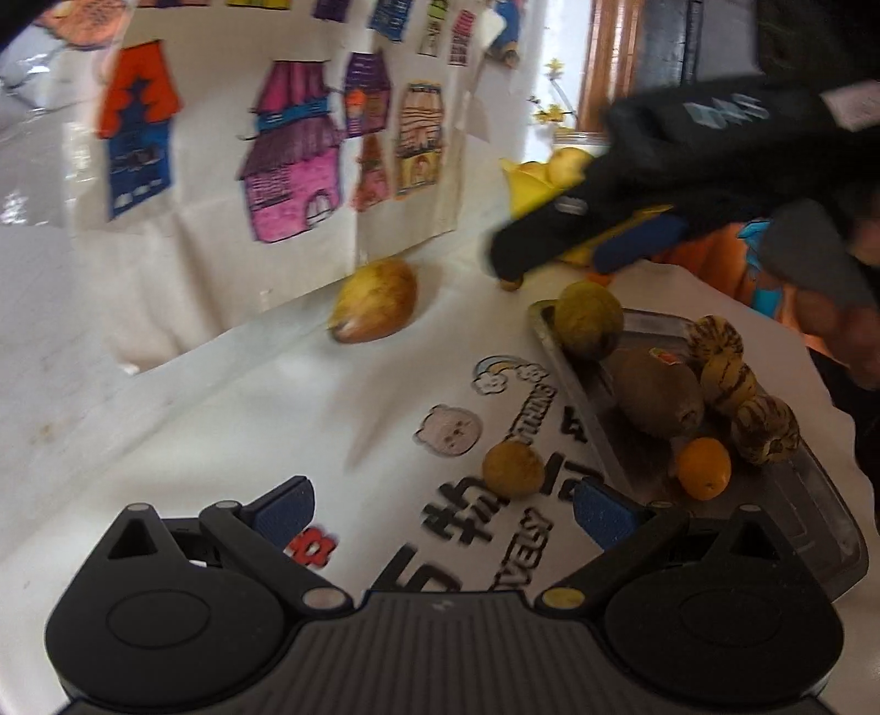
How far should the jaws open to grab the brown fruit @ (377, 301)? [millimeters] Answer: 60
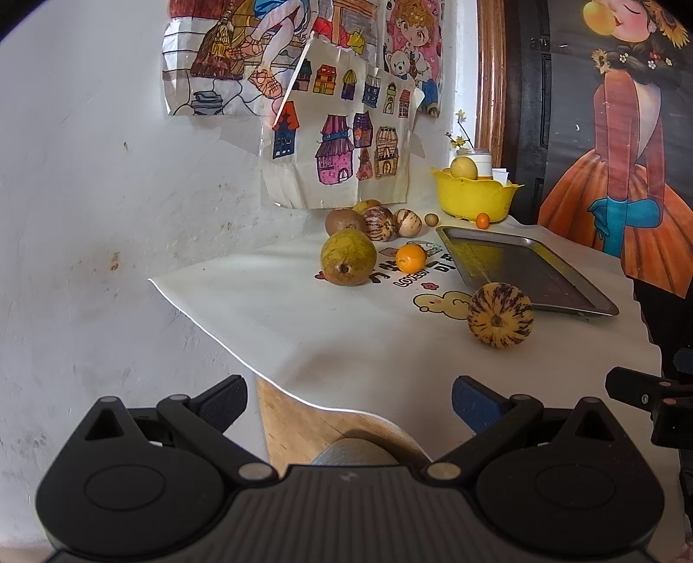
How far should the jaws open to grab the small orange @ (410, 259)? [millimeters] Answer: 36
